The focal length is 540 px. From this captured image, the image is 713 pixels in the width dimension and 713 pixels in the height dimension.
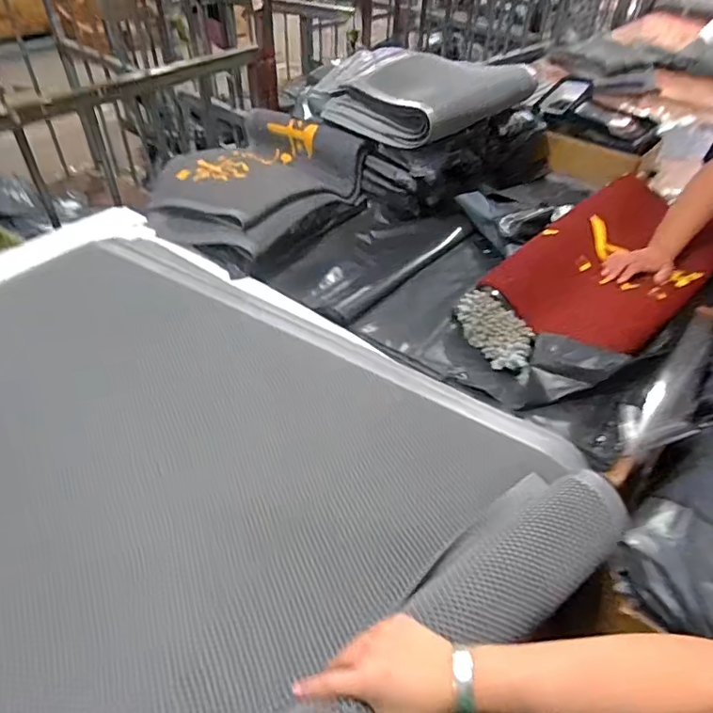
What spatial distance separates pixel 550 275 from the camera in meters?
1.12

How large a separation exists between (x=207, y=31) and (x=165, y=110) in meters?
0.51

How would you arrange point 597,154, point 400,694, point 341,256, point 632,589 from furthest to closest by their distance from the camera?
point 597,154
point 341,256
point 632,589
point 400,694

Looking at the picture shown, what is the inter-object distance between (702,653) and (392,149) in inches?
45.23

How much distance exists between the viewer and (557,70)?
7.406 feet

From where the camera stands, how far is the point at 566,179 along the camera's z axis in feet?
4.92

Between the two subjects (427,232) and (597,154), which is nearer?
(427,232)

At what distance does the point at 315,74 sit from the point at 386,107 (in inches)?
13.31

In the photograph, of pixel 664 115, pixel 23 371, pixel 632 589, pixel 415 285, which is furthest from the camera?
pixel 664 115

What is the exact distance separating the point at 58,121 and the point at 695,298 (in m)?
2.55

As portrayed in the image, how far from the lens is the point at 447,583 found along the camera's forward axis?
0.63 metres

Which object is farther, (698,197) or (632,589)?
(698,197)

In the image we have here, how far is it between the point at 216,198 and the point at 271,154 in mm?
354

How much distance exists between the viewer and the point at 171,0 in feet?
6.58

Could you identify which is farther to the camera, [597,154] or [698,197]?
[597,154]

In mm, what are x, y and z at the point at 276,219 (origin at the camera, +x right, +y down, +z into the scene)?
(-175, -297, 1169)

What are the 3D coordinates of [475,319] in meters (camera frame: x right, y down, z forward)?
(0.222, -0.069, 1.004)

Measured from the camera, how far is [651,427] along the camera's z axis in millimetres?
932

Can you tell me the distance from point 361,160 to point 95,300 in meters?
0.72

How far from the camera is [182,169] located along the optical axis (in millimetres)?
1245

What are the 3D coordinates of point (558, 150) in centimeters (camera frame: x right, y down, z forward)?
(55.8, -57.1, 148.8)

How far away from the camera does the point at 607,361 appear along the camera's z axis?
2.960 ft

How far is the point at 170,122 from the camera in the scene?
2445 mm
